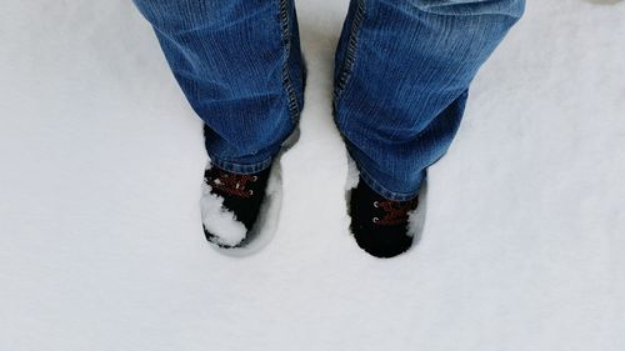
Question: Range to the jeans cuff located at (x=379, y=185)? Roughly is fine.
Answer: Maybe 1.5 m.

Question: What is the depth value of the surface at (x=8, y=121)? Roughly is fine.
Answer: About 1.6 m.

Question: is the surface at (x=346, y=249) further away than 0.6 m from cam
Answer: Yes

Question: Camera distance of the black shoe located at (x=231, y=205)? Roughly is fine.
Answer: 1.5 m, roughly.

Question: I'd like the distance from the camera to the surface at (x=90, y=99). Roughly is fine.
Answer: Close to 1.6 m.

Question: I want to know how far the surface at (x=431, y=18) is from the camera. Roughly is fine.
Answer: The depth is 1.1 m.

